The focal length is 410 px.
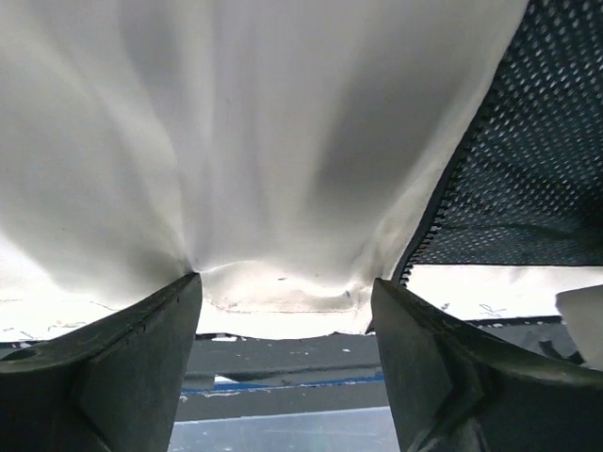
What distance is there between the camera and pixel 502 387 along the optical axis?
5.8 centimetres

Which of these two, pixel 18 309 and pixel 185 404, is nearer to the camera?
pixel 18 309

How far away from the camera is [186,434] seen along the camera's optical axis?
302mm

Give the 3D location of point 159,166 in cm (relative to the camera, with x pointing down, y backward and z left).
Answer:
(-1.5, -10.3, 3.6)

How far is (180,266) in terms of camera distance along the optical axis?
0.452 feet

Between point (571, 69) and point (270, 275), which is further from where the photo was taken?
point (270, 275)

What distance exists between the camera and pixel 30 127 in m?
0.089

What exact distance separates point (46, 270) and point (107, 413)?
7.5cm

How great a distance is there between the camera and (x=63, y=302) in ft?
0.483

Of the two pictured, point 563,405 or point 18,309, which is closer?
point 563,405

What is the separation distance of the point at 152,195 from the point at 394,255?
8.5 centimetres

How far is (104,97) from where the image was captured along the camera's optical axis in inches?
3.40

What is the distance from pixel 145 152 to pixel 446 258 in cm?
11.3

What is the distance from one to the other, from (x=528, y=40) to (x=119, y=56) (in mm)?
87

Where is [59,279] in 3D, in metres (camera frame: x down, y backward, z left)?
(0.018, -0.134, 0.083)

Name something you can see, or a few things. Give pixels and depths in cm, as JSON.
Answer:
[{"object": "zipper teeth", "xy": [443, 201], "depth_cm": 12.8}, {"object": "cream hem", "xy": [282, 301], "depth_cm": 16.3}]

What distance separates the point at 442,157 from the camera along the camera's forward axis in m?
0.112

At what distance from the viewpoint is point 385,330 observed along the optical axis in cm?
12.4
